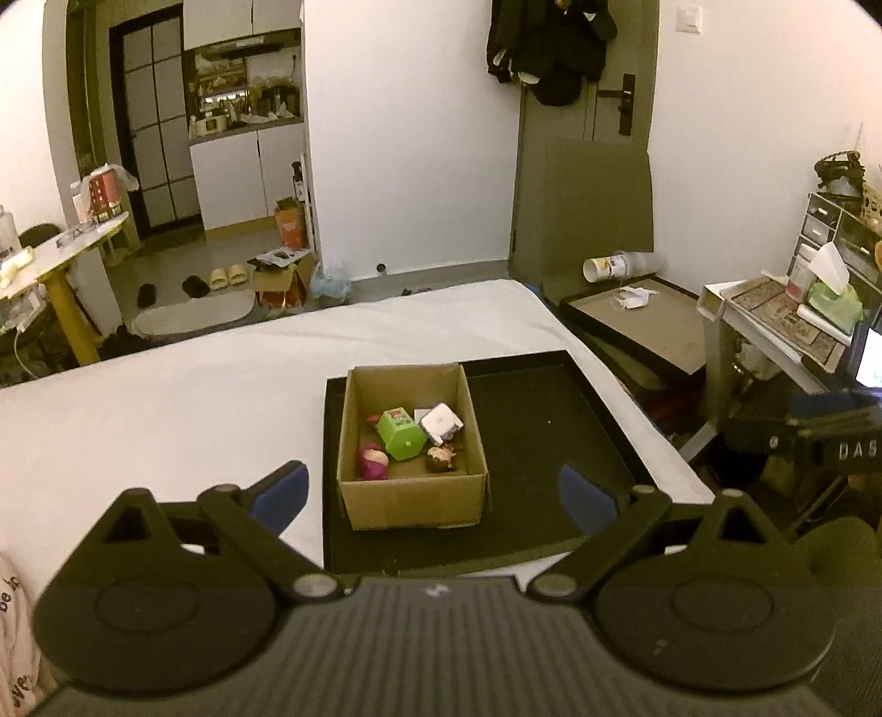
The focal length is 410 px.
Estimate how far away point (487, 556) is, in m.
0.409
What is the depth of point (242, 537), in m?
0.069
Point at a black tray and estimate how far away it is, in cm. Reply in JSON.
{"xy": [540, 414], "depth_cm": 58.0}
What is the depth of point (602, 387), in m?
0.617
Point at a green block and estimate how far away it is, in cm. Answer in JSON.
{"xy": [399, 432], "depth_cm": 49.1}
